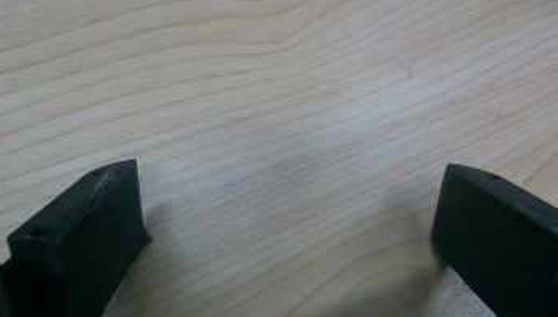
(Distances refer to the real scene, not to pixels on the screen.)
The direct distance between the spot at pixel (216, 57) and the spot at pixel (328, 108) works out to 1.8 inches.
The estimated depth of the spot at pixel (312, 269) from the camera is 3.7 inches.
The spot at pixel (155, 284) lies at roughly 3.5 inches from the camera.
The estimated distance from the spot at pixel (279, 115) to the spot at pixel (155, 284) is 2.5 inches.
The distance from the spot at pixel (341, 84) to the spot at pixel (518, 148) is 2.4 inches.
